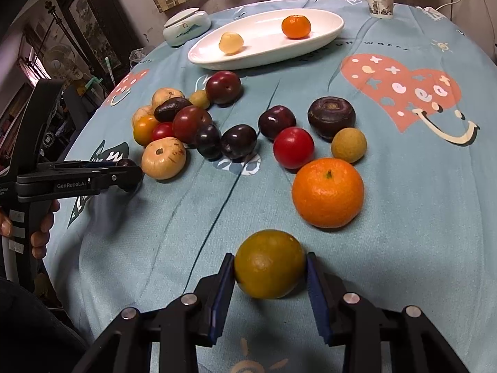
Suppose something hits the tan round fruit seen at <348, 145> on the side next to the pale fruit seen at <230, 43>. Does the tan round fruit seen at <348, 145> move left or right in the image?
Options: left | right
right
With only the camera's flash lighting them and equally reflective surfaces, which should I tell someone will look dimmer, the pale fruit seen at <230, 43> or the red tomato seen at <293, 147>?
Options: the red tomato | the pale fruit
the pale fruit
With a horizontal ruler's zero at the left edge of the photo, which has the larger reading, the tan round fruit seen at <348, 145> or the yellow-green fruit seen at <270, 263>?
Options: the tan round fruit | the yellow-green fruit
the tan round fruit
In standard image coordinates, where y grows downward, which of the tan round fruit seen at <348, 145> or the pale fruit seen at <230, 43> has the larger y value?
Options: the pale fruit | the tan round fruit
the tan round fruit
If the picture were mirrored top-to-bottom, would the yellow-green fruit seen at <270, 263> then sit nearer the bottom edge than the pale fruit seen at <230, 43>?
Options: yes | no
no
